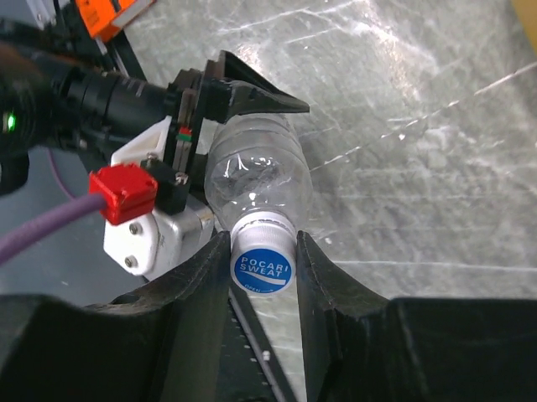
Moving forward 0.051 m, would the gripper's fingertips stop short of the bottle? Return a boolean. False
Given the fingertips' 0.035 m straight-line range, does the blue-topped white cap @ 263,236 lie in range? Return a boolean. True
